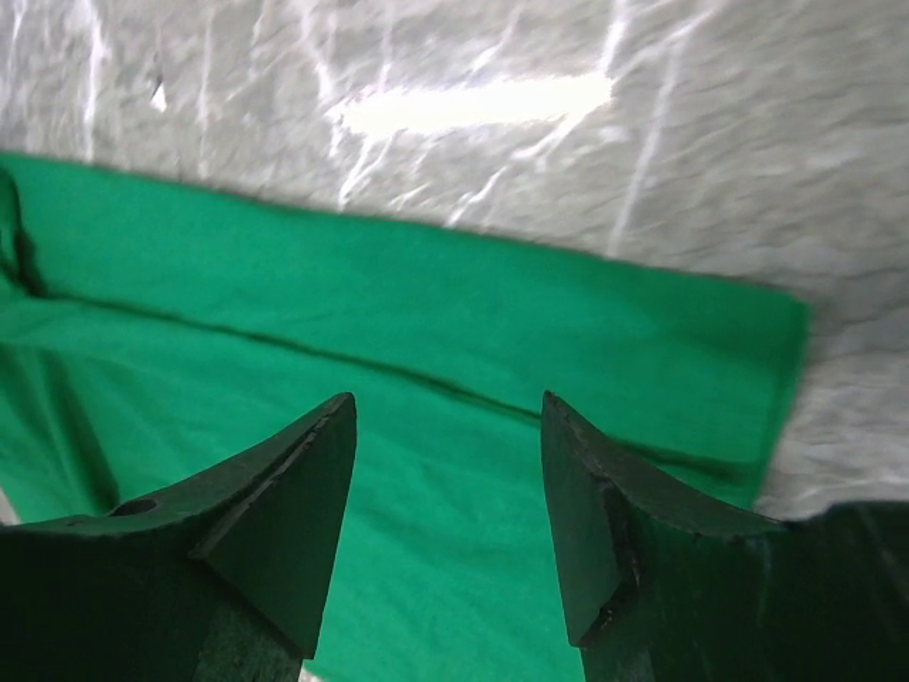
What about the green cloth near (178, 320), within 10 cm of the jaw tips? (Y/N)
N
